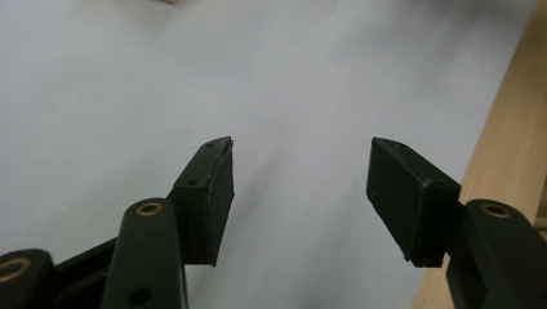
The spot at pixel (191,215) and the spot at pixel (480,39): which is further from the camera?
spot at pixel (480,39)
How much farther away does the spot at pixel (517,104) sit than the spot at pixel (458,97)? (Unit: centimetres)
3.5
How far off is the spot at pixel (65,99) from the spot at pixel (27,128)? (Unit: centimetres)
2.2
